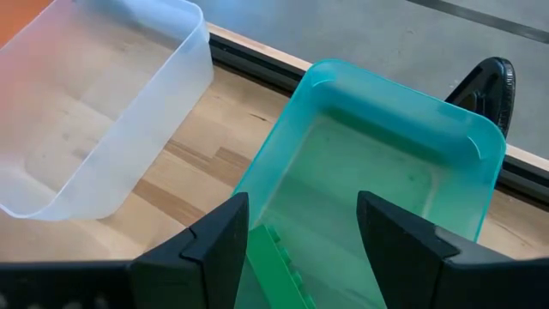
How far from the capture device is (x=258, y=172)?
0.581 ft

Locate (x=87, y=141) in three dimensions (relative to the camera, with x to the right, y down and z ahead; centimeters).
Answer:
(-17.3, -1.3, 24.8)

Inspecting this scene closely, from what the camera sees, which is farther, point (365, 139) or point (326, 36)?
point (326, 36)

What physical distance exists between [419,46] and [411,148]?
130.8 cm

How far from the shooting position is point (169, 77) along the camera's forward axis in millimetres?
203

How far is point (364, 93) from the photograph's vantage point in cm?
20.0

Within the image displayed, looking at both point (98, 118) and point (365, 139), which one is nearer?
point (365, 139)

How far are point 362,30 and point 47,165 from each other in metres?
1.402

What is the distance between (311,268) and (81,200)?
0.163m

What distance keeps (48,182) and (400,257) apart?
282 millimetres

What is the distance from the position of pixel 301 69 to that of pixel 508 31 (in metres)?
1.594

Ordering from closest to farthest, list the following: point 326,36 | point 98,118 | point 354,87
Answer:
point 354,87 → point 98,118 → point 326,36

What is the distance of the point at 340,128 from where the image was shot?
0.238 m

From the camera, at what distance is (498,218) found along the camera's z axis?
206 millimetres

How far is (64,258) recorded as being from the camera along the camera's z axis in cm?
21.2

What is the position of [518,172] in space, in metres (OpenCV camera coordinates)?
(0.175, 0.013, 0.202)

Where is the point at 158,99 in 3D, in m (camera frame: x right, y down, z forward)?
(-0.090, -0.041, 0.204)

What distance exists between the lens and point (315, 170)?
0.227 meters

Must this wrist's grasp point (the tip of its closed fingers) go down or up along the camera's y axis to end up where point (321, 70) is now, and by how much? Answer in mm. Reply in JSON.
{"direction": "up", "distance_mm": 77}

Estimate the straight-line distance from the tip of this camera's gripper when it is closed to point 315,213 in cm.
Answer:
11.0

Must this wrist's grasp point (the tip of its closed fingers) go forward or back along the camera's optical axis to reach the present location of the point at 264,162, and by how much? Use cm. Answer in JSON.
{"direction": "forward", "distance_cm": 7.1}

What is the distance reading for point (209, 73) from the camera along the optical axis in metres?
0.254

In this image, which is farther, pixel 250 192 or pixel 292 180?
pixel 292 180

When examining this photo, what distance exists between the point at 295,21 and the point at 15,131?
135.2 cm

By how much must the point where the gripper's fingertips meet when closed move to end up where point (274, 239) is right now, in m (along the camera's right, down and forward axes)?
(-0.015, 0.036, 0.071)

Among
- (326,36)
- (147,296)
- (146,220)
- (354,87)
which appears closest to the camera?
(147,296)

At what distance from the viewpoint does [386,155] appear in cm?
22.7
